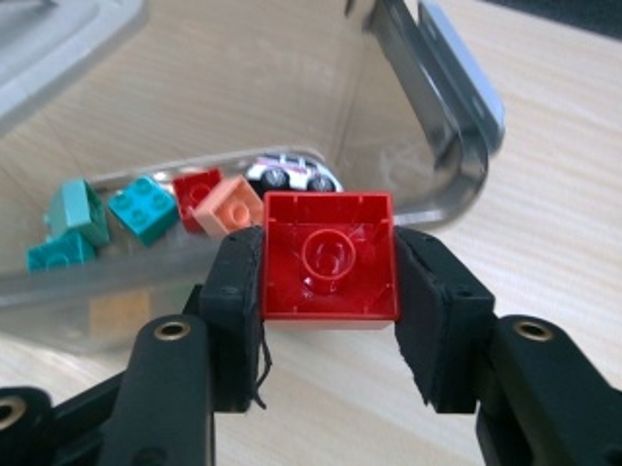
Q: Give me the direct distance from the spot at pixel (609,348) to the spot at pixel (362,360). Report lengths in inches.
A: Straight line: 6.0 in.
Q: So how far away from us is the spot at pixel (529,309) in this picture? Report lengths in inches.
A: 10.7 in, roughly.
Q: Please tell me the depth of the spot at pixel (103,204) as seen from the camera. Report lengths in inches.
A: Somewhere near 11.1 in.
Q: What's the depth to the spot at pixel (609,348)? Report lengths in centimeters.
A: That's 26.4 cm.
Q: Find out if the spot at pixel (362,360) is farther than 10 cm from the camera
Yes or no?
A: Yes
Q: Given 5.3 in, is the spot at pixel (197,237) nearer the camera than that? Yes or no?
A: No
